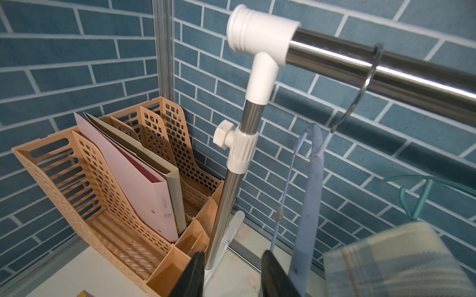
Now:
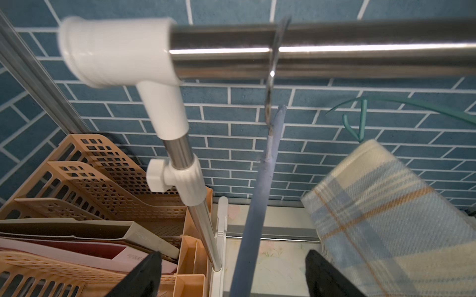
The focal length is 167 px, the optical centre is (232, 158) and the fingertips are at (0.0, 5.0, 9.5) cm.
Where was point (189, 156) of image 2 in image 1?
[255, 126]
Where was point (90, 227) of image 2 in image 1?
[146, 157]
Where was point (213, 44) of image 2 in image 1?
[321, 46]
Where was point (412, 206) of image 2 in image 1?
out of view
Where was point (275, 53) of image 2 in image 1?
[373, 68]
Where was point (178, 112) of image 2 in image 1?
[269, 86]
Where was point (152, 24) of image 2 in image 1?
[288, 22]
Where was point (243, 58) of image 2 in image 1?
[342, 63]
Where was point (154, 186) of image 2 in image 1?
[217, 138]
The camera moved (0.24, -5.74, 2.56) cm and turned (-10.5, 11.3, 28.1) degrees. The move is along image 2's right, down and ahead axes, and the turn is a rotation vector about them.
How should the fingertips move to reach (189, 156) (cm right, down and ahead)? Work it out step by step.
Same point in image 1: (255, 126)
Lens distortion: small
With the camera's turn undone = (255, 126) rotated by (10.5, -11.3, -28.1) degrees = (197, 94)
Parallax in y = 94 - 156 = -62 px
Pixels from centre = 94 - 158 = -64 px
Depth = (focal length × move down - pixels from centre × move ahead) / parallax = (167 × (-5.74) - (-64) × 2.56) / (-62) = (-958.58 - (-163.84)) / (-62) = -794.74 / (-62) = 12.8 cm
Right of the camera = (x - centre x) × depth / focal length = (189 - 232) × 12.8 / 167 = -3.3 cm
Down from the camera = (y - centre y) × depth / focal length = (156 - 158) × 12.8 / 167 = -0.2 cm
From the fingertips = (right, down, depth) - fingertips = (-3.3, -0.2, 12.8) - (0.0, 5.0, 9.5) = (-3.3, -5.2, 3.3) cm
Between the fingers? no
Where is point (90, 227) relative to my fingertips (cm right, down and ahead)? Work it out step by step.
Same point in image 1: (146, 157)
Lens distortion: small, but non-square pixels can throw off triangulation
Depth ≈ 23.8 cm
Right of the camera ≈ -20.3 cm
Down from the camera ≈ 9.2 cm
From the fingertips = (right, down, depth) - fingertips = (-20.3, 9.2, 23.8) - (0.0, 5.0, 9.5) = (-20.3, 4.2, 14.3) cm
Between the fingers? no
